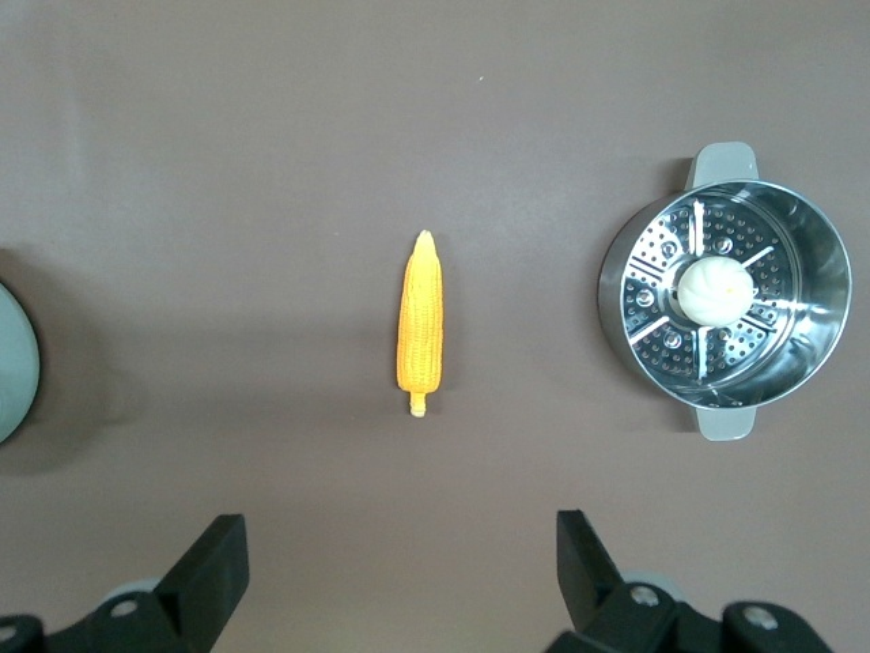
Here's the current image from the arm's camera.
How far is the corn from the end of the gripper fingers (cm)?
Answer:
about 41.1 centimeters
